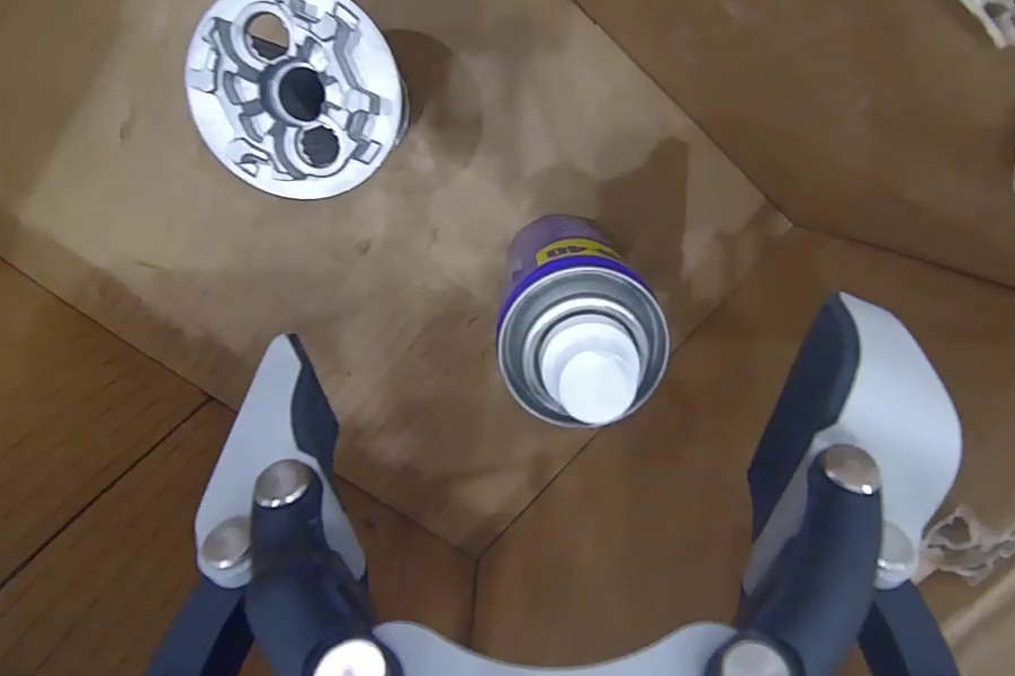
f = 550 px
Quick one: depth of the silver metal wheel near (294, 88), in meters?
The depth is 0.149 meters.
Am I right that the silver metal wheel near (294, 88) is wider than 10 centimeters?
nope
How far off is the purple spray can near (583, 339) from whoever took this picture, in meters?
0.121 meters from the camera.
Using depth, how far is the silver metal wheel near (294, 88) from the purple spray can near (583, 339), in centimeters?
Around 11.0 centimeters.
